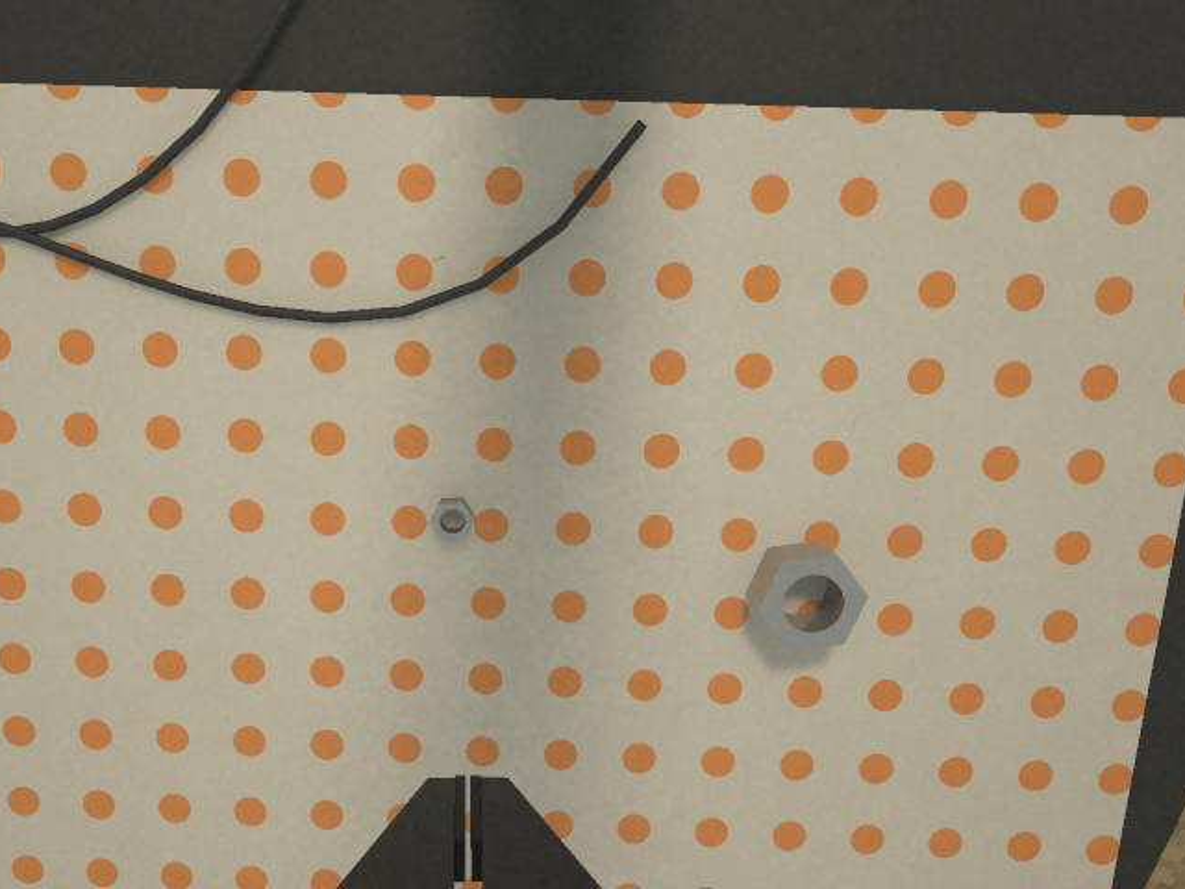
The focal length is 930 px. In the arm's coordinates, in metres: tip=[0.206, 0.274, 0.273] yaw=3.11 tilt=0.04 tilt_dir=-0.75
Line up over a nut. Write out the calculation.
Nut: at (447, 530)
Spot straight below the gripper: (486, 443)
Gap right in the image ≈ -0.016 m
Gap up in the image ≈ -0.037 m
Image right, in the arm's axes = (cos(yaw), sin(yaw)) = (cos(3.11), sin(3.11)) = (-1.000, 0.032)
Image up, in the arm's axes = (-sin(yaw), cos(yaw)) = (-0.032, -1.000)
Move = gap right * image right + gap up * image up = -0.016 * (-1.000, 0.032) + (-0.037) * (-0.032, -1.000) = (0.017, 0.036) m
Goal = tip + move = (0.206, 0.274) + (0.017, 0.036) = (0.223, 0.310) m
Distance to move = sqrt(0.017^2 + 0.036^2) = 0.040 m
Lined up before moving (within 0.02 m)? 0.040 >= 0.02, so no
